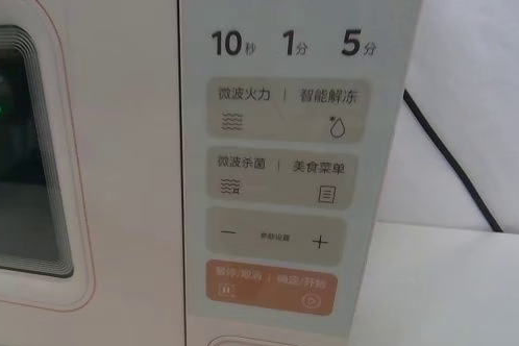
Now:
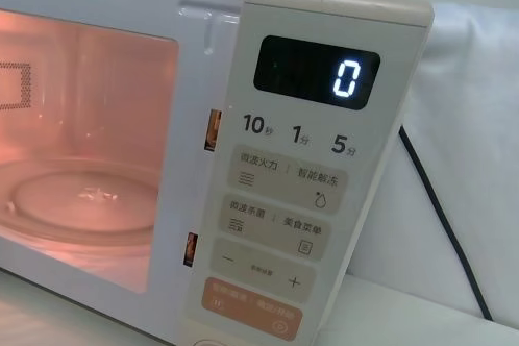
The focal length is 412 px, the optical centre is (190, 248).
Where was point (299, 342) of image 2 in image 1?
[338, 313]
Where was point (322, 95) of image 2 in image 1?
out of view
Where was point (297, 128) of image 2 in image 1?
[289, 34]
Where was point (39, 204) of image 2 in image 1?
out of view
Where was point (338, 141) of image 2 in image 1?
[348, 38]
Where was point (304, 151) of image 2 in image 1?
[304, 65]
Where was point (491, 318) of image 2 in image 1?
[501, 230]
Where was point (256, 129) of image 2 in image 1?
[233, 50]
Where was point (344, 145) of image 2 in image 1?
[358, 42]
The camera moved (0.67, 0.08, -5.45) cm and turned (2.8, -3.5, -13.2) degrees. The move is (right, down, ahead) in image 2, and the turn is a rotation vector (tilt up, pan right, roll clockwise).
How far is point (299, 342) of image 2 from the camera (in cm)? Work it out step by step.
Same point in image 1: (338, 313)
Lens distortion: small
Corrected for the turn = (338, 313) rotated by (-2.8, 3.5, 13.2) degrees = (347, 372)
Disparity in x = 347 - 299 = 48 px
Pixels from centre = 347 - 190 = 157 px
Depth = (focal length * move right - pixels from centre * move ahead) / disparity = (412 * 0.67 - 157 * (-5.45)) / 48 = (276.04 - (-855.65)) / 48 = 1131.69 / 48 = 23.6 cm
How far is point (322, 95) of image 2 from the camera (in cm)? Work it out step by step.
Same point in image 1: out of view, so can't triangulate
Estimated depth ≈ 18.6 cm
